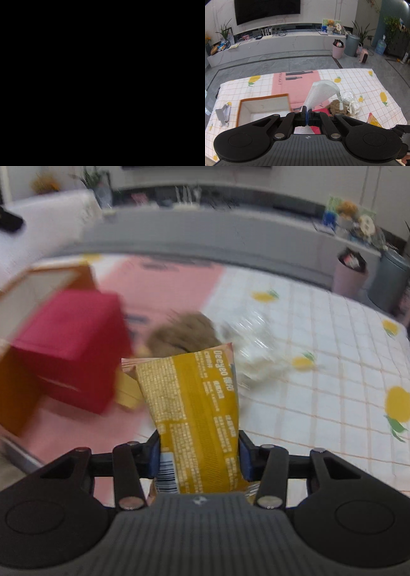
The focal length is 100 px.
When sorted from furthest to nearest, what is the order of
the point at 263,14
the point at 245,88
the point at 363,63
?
the point at 363,63, the point at 263,14, the point at 245,88

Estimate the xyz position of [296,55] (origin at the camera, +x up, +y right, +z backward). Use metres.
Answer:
(0.517, -0.197, -1.569)

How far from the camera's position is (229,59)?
55.77 inches

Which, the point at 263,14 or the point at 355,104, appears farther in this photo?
the point at 263,14

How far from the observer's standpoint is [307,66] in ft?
4.452

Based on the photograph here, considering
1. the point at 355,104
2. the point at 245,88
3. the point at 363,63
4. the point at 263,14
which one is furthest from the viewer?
the point at 363,63

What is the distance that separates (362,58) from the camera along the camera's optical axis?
144.2cm

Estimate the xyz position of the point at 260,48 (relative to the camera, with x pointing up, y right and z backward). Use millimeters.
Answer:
(658, -843, -1477)

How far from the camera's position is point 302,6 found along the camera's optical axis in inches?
49.29

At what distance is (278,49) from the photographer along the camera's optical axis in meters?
1.576

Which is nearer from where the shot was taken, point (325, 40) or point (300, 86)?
point (300, 86)

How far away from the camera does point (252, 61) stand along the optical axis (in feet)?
4.706

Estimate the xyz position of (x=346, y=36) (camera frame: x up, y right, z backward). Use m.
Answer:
(0.941, 0.737, -1.559)

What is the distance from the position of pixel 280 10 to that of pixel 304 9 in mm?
434

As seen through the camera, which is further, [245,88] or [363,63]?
[363,63]

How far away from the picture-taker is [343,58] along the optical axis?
1.564 meters

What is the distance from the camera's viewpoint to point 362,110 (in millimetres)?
427

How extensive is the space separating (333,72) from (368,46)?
2.247 m

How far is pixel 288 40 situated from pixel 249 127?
1663 millimetres

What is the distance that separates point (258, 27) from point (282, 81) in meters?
1.569

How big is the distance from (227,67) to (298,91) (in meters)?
1.790

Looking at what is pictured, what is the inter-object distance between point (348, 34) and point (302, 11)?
3.122 ft

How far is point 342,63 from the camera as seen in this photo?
57.41 inches
